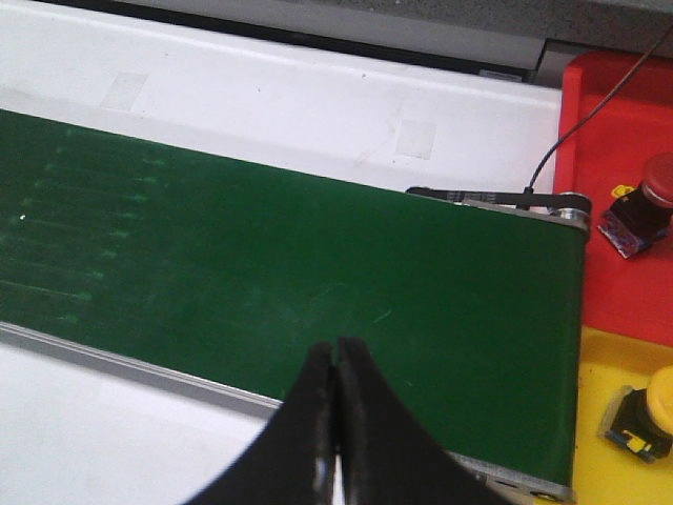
Say whether the arm needs to shift left or right to align with the red button near 657,176. right
Move the jaws to point at the yellow button near 659,389: how far each way (centimeters)? Count right and up as positive. 16.2, -9.3
How much more must the gripper move forward for its fingers to be level with the red tray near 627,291 (centimeters)? 23.9
